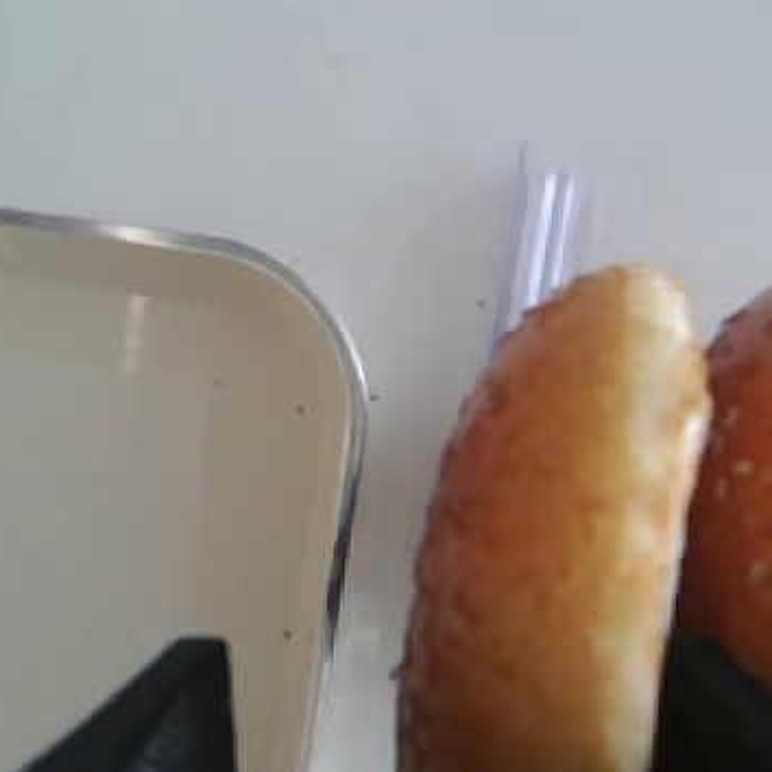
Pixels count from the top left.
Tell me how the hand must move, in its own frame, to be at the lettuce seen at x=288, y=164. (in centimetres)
Not in view
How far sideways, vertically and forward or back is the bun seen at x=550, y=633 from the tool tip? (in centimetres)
Right by 0.9 cm, up by 2.2 cm, back by 2.2 cm
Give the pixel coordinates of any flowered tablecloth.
Can't see any flowered tablecloth
